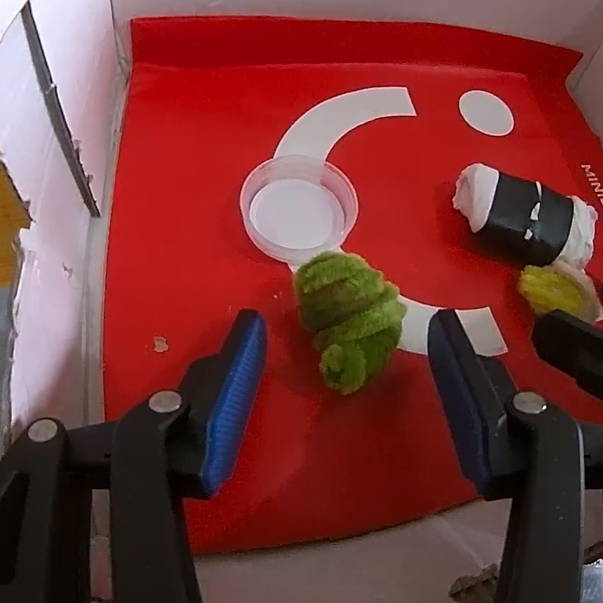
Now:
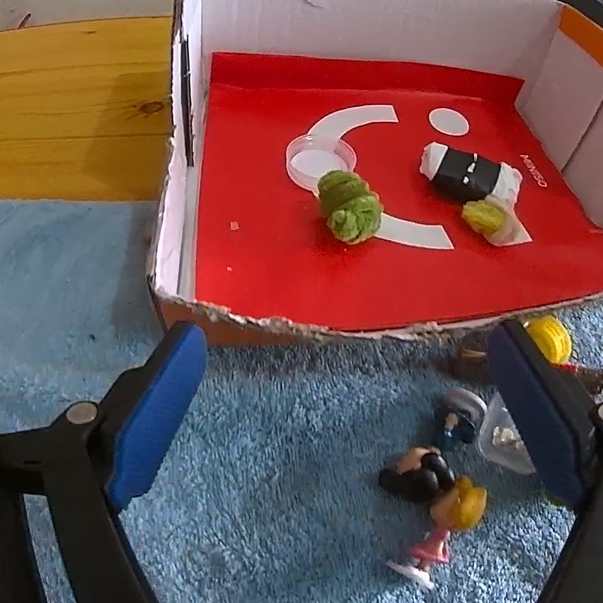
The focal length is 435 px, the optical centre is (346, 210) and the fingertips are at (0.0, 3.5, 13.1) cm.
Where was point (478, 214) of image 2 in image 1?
[544, 291]
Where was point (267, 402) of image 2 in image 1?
out of view
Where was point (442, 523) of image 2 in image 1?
out of view
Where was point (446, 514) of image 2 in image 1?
out of view
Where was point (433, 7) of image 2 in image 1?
out of view
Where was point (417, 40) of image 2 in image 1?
out of view
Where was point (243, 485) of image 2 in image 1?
out of view
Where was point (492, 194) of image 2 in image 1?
[563, 255]
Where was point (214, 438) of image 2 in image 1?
out of view
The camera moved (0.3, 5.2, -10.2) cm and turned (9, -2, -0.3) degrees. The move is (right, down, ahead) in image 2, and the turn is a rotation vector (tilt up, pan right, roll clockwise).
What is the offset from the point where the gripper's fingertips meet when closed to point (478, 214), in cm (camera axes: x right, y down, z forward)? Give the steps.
Match in image 1: (544, 291)
Lens distortion: significant, but it mostly cancels in the depth
With the camera's turn undone = (544, 291) rotated by (-9, 2, 0.3) degrees = (571, 368)
Parallax in y = 368 - 214 = 154 px
Pixels from centre = 368 - 210 = 158 px
Depth = (focal length * move down - pixels from centre * move ahead) / parallax = (435 * 5.2 - 158 * (-10.2)) / 154 = (2262 - (-1611.6)) / 154 = 3873.6 / 154 = 25.2 cm
Right of the camera ~ 7.9 cm
Down from the camera ~ 0.2 cm
Offset = (right, down, depth) - fingertips = (7.9, 0.2, 25.2) - (0.0, 3.5, 13.1) = (7.9, -3.3, 12.1) cm
Would the fingertips close on that exact spot? no
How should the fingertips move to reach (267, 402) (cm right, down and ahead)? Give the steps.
Match in image 1: out of view, so can't triangulate
Depth by eye ~ 15.8 cm
Right of the camera ~ -3.1 cm
Down from the camera ~ 7.6 cm
Offset = (right, down, depth) - fingertips = (-3.1, 7.6, 15.8) - (0.0, 3.5, 13.1) = (-3.1, 4.1, 2.7) cm
Would the fingertips close on that exact spot? no
